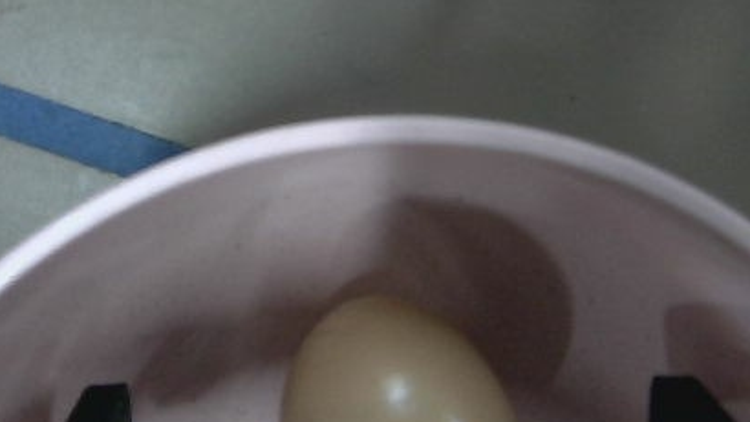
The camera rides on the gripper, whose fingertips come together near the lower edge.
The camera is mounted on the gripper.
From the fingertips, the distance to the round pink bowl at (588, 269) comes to 4.6 centimetres.
